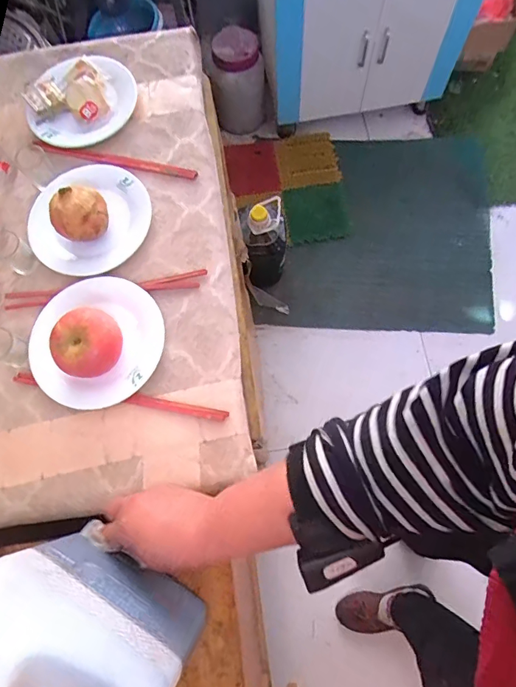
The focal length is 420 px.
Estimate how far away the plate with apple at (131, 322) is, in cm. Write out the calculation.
Edge pixels: (28, 343), (165, 343)
Real size ≈ 14.2 cm
Size in the image = 165 − 28 = 137 px
Distance from the camera = focal length × real size / size in the image = 420 × 14.2 / 137 = 43.5 cm
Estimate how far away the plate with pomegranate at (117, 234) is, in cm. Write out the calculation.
Edge pixels: (27, 220), (151, 220)
Real size ≈ 14.2 cm
Size in the image = 151 − 27 = 124 px
Distance from the camera = focal length × real size / size in the image = 420 × 14.2 / 124 = 48.1 cm
